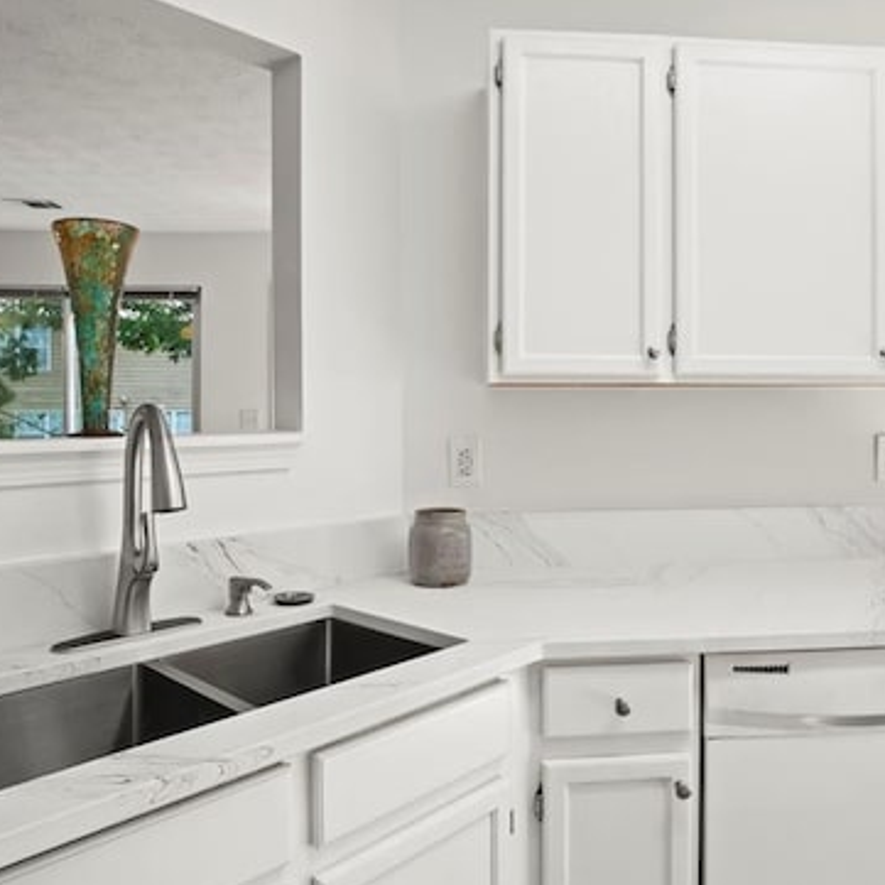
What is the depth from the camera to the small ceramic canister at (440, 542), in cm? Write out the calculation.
Edge pixels: (440, 506), (440, 588)
Real size across the view ≈ 17.6 cm
Apparent size = 588 - 506 = 82 px
Focal length ≈ 850 px
Distance from the camera = focal length × real size / apparent size = 850 × 17.6 / 82 = 182.4 cm
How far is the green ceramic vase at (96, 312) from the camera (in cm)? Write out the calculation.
Edge pixels: (112, 219), (78, 433)
Real size across the view ≈ 39.3 cm
Apparent size = √((112 - 78)² + (433 - 219)²) = 217 px
Distance from the camera = focal length × real size / apparent size = 850 × 39.3 / 217 = 153.9 cm
